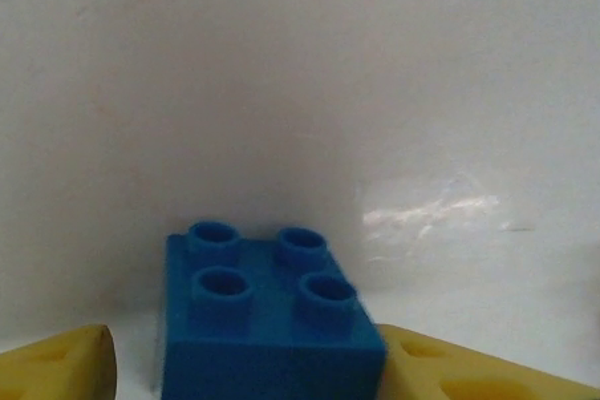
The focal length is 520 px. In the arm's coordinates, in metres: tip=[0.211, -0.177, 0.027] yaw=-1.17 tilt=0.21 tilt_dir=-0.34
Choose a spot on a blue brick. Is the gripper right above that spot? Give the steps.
Blue brick: at (259, 298)
Going straight down, the gripper lands at: (235, 351)
Gap right in the picture ≈ 0.003 m
Gap up in the picture ≈ 0.016 m
Picture right, in the arm's axes = (cos(yaw), sin(yaw)) = (cos(-1.17), sin(-1.17)) = (0.390, -0.921)
Picture up, in the arm's axes = (-sin(yaw), cos(yaw)) = (0.921, 0.390)
Move = gap right · picture right + gap up · picture up = 0.003 · (0.390, -0.921) + 0.016 · (0.921, 0.390) = (0.016, 0.003) m
New position = tip + move = (0.211, -0.177) + (0.016, 0.003) = (0.227, -0.174) m
Length of the move = √(0.016² + 0.003²) = 0.016 m
Lined up (within 0.02 m)? 0.016 < 0.02, so yes
